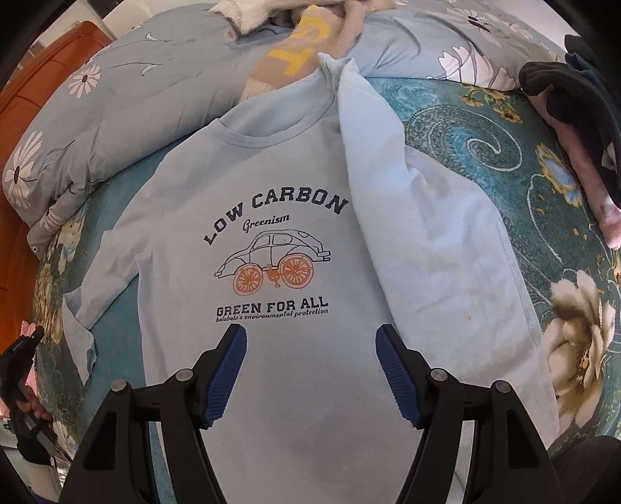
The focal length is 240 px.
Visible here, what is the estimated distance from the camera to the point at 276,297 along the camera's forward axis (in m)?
0.18

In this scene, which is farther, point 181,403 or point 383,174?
point 383,174

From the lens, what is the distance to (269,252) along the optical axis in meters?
0.19

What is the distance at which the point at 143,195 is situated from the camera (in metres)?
0.24

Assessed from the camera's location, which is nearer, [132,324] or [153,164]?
[132,324]

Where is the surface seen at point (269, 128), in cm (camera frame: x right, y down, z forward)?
(-4.3, -14.1, 21.4)

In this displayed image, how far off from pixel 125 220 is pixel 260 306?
0.791 feet

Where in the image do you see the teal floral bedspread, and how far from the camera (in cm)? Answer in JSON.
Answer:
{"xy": [485, 128], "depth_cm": 18.2}

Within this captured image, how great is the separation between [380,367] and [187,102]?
38.0cm

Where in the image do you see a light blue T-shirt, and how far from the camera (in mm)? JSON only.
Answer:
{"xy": [272, 186], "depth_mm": 208}

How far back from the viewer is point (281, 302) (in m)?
0.18

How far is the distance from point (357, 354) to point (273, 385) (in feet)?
0.22

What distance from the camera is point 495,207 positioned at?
0.15m

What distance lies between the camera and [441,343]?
0.462 feet

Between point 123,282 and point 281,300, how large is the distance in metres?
0.21

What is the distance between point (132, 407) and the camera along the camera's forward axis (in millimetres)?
54

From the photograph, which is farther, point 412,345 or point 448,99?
point 448,99

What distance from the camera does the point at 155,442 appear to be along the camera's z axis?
0.17 metres

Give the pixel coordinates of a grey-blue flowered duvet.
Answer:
[117,97]

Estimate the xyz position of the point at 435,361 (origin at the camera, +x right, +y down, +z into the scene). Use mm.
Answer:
(86, 66, 140)
